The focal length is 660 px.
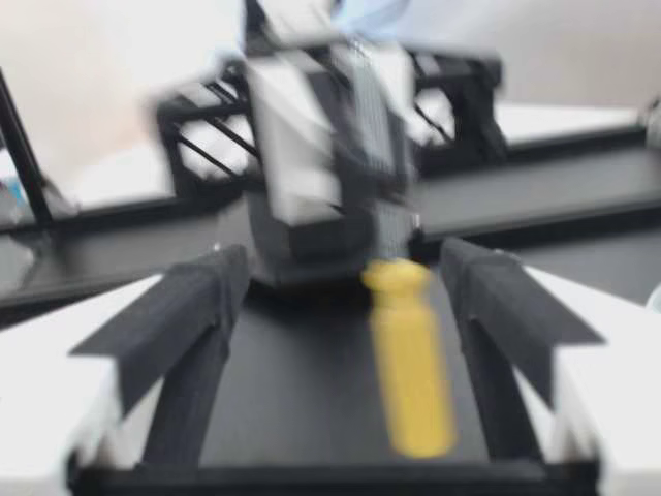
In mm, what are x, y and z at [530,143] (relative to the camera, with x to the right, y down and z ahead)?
(244, -138, 790)

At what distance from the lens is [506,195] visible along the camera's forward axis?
717 mm

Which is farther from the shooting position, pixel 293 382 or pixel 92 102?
pixel 92 102

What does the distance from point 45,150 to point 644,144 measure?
70.4 cm

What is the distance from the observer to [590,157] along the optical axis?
2.542 feet

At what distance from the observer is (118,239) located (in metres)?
0.739

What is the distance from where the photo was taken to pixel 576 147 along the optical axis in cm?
79.2

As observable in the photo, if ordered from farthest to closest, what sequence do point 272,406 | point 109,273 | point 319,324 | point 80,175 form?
point 80,175 > point 109,273 > point 319,324 > point 272,406

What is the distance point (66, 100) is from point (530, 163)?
21.13 inches

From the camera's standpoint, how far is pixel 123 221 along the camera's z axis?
0.777 m

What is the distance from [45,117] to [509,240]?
522mm

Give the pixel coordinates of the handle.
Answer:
(409, 357)

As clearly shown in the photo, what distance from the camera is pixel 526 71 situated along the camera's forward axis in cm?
77.5

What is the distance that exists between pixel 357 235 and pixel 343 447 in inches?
8.79

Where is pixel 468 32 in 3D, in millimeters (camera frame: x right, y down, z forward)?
(161, -257, 750)

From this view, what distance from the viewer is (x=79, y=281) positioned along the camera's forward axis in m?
0.652

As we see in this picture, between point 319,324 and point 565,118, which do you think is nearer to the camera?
point 319,324

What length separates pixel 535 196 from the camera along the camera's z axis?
27.89 inches
